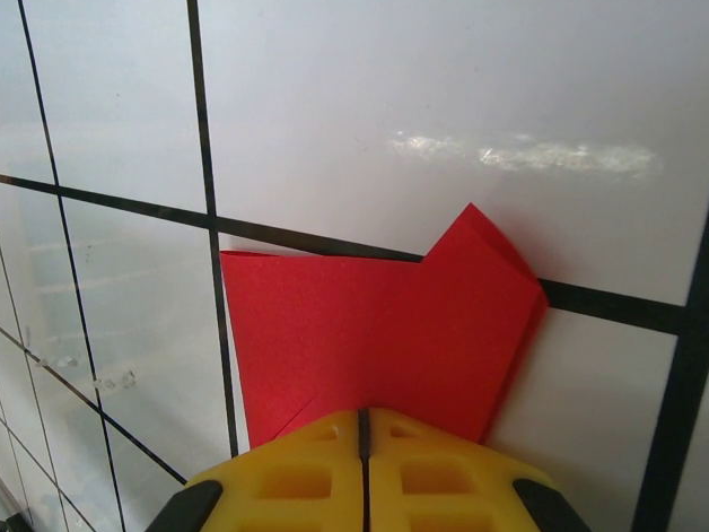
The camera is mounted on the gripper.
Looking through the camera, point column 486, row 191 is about 0.07 meters away.
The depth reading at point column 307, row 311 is 0.09 meters.
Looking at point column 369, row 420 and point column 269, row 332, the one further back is point column 269, row 332.
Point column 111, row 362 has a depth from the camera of 0.18 meters.
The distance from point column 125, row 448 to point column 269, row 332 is 0.14 meters.
